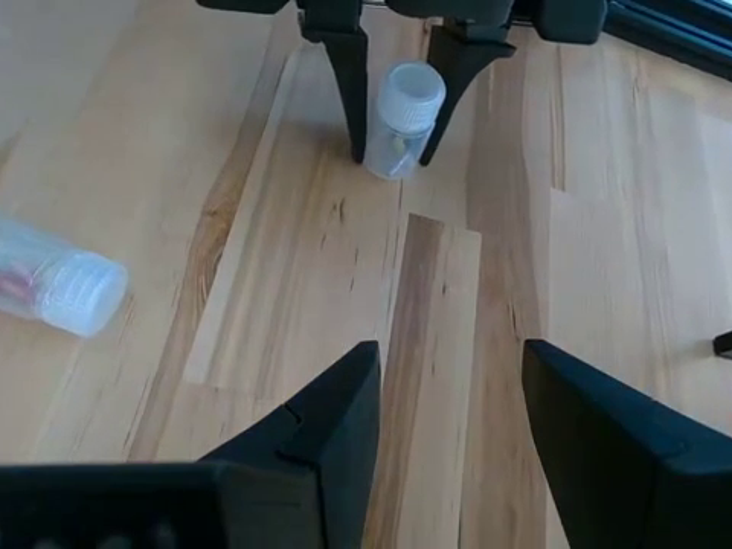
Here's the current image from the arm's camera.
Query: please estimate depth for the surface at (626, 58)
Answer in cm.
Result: Roughly 38.5 cm from the viewpoint.
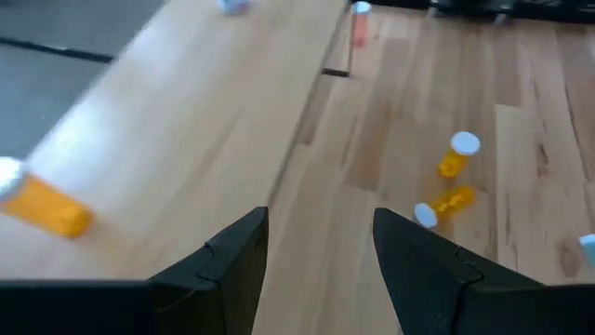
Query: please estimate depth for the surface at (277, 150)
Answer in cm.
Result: Roughly 22.1 cm from the viewpoint.
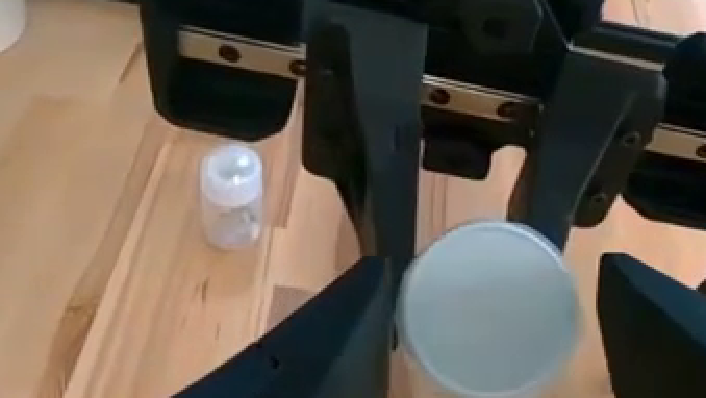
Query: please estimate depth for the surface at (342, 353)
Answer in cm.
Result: Roughly 7.3 cm from the viewpoint.
